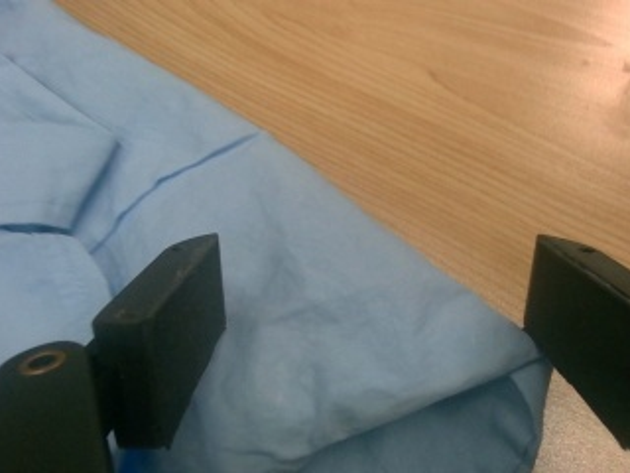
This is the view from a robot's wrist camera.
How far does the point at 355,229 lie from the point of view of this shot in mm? 104 millimeters.
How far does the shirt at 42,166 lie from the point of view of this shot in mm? 138 millimeters.
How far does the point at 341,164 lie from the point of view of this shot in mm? 148 millimeters.
